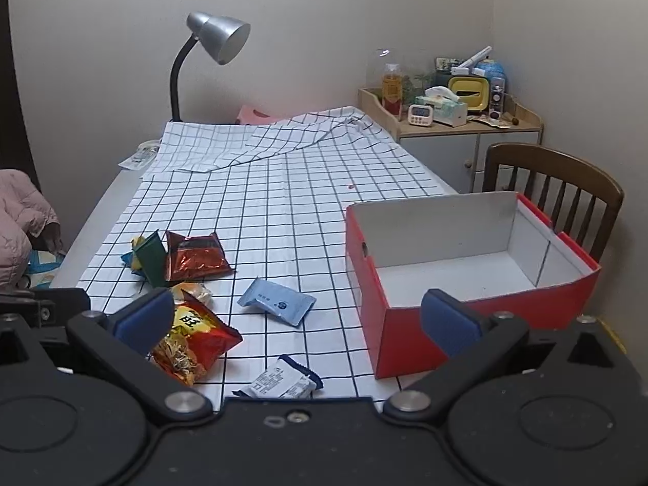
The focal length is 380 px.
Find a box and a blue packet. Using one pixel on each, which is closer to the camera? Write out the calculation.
Box: pixel (491, 250), depth: about 56.7 cm
Blue packet: pixel (271, 296), depth: about 48.9 cm
Comparison: 48.9 < 56.7
Answer: blue packet
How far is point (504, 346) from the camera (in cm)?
7.2
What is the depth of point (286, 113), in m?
1.35
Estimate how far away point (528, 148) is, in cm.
96.4
